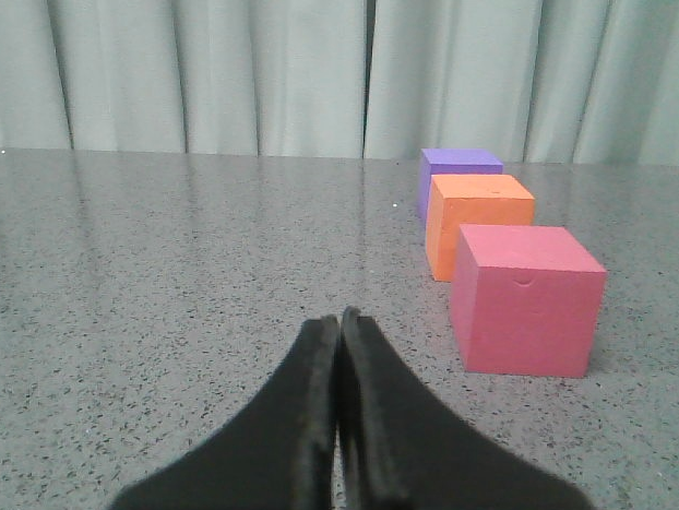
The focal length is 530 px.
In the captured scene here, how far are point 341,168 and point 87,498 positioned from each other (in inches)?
20.11

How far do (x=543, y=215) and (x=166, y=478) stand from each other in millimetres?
501

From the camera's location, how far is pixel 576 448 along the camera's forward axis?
0.761 feet

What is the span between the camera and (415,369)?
0.280m

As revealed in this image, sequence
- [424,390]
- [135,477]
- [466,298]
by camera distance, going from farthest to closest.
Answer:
1. [466,298]
2. [135,477]
3. [424,390]

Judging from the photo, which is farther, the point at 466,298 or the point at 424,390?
the point at 466,298

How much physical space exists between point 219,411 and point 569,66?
24.13 inches

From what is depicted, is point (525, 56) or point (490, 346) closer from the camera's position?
point (490, 346)

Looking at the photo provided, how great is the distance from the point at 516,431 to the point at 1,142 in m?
0.757

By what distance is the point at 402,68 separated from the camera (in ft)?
2.220

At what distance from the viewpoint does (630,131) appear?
0.701 m

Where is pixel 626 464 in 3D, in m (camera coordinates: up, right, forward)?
(-0.085, 0.116, 0.224)

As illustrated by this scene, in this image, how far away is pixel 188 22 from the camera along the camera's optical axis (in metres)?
0.666

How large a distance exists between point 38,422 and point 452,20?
623mm

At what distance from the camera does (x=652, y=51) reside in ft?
2.161

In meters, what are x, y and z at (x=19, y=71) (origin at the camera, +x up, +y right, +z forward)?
(0.235, -0.410, 0.679)

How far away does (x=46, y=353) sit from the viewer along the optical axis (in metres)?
0.288

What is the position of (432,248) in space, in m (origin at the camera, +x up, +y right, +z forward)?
(0.005, 0.068, 0.387)

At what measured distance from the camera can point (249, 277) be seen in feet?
1.229

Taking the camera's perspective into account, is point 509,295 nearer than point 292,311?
Yes

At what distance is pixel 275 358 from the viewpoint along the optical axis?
0.938 feet

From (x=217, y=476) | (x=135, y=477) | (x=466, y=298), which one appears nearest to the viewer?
(x=217, y=476)

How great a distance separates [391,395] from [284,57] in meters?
0.662
